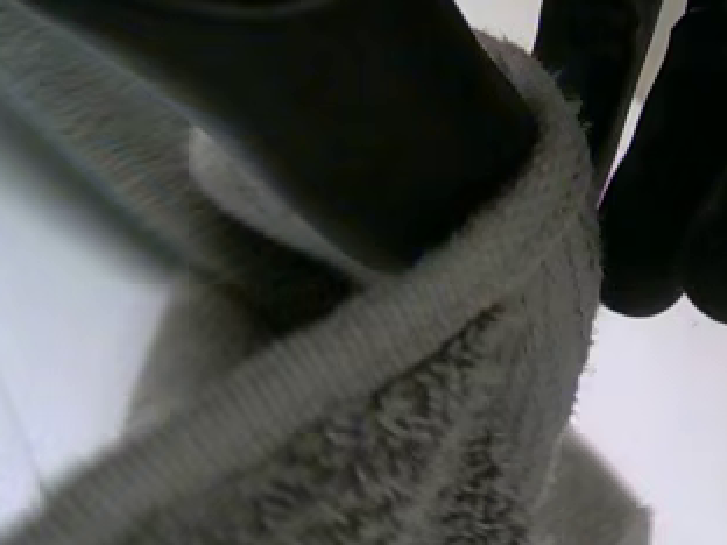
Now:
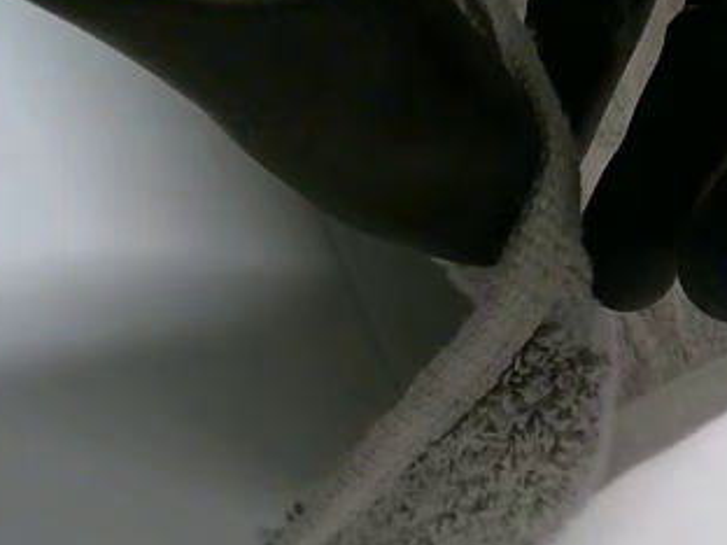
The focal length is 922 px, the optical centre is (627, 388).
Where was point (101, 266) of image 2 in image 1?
out of view
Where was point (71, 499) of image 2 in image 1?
out of view
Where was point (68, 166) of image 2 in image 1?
out of view
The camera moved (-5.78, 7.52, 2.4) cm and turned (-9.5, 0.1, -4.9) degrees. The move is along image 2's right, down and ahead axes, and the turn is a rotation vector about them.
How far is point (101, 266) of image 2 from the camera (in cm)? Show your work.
Same point in image 1: out of view, so can't triangulate
Estimated depth ≈ 18.1 cm
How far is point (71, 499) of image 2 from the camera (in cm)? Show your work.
Same point in image 1: out of view, so can't triangulate
Estimated depth ≈ 16.3 cm
